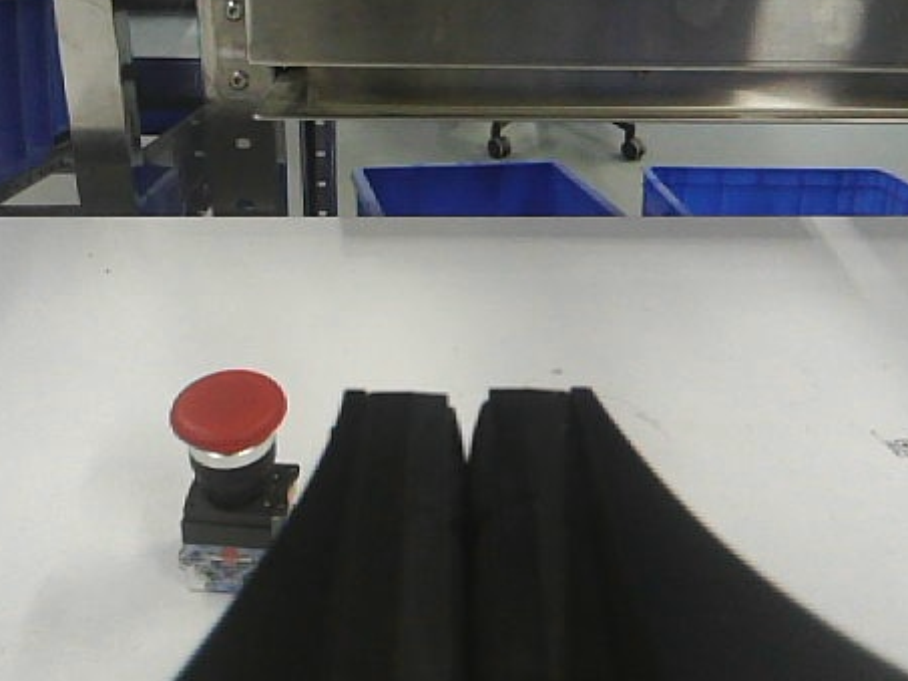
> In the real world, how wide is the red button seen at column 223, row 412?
My estimate is 4 centimetres.
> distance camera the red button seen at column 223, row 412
It's 34 centimetres away.
